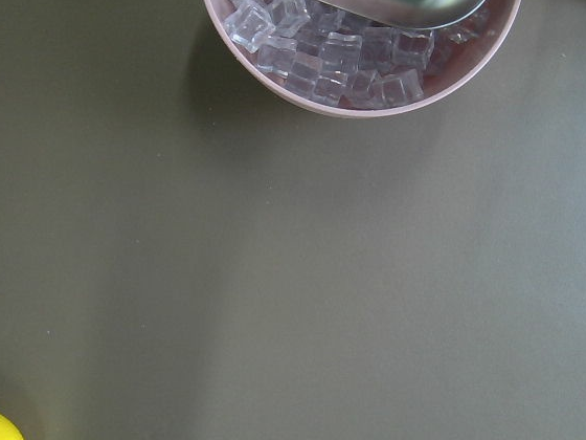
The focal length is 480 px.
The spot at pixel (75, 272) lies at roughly 36.6 centimeters from the camera.
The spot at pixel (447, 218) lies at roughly 37.8 centimeters from the camera.
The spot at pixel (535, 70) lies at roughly 38.3 centimeters from the camera.
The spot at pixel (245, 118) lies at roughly 37.3 centimeters from the camera.
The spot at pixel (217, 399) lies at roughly 36.8 centimeters from the camera.
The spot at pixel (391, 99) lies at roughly 31.1 centimeters from the camera.
